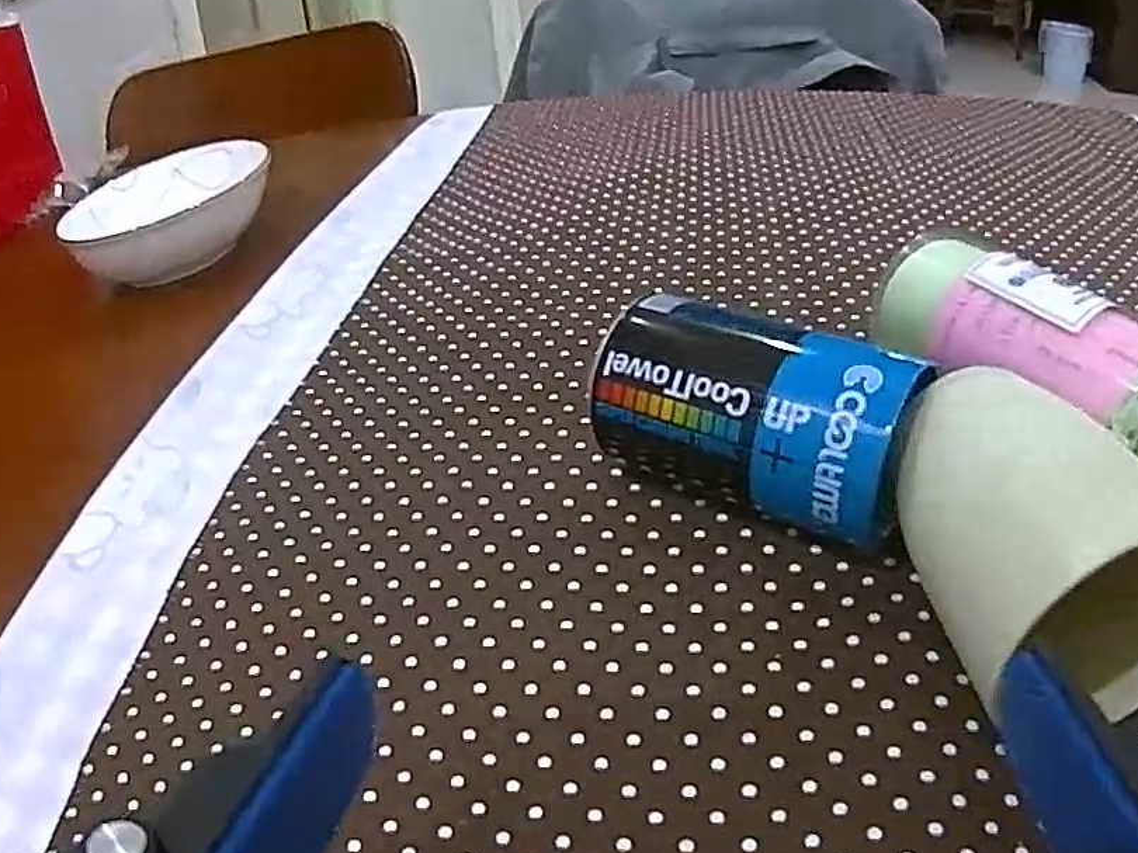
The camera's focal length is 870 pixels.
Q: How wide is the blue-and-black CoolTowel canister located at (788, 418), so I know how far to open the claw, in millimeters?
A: 59 millimeters
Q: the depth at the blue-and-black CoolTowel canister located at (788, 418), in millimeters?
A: 266 millimeters
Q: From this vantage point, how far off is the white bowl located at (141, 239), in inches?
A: 18.5 inches
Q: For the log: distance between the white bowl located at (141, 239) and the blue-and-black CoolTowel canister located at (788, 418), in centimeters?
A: 44.8 centimeters
